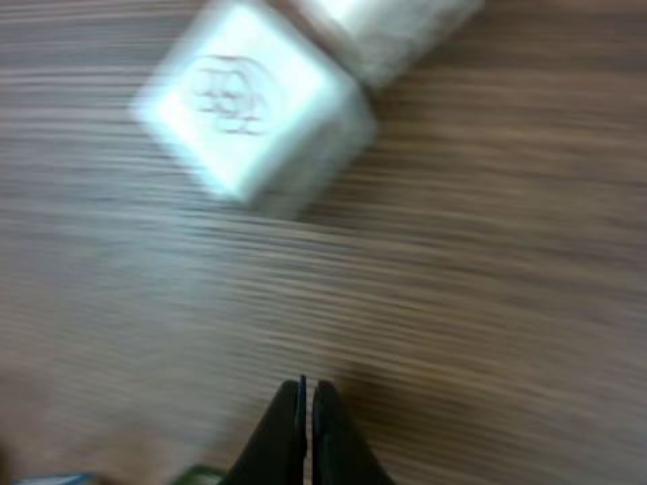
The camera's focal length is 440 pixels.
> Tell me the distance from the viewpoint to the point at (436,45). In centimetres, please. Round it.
approximately 10 centimetres
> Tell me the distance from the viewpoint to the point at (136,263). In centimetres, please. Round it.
approximately 12 centimetres
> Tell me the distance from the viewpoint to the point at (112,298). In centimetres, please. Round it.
approximately 12 centimetres
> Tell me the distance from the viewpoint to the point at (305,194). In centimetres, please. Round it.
approximately 10 centimetres
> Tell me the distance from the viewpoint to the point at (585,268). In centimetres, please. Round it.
approximately 9 centimetres
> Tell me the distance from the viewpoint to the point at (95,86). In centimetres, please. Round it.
approximately 13 centimetres
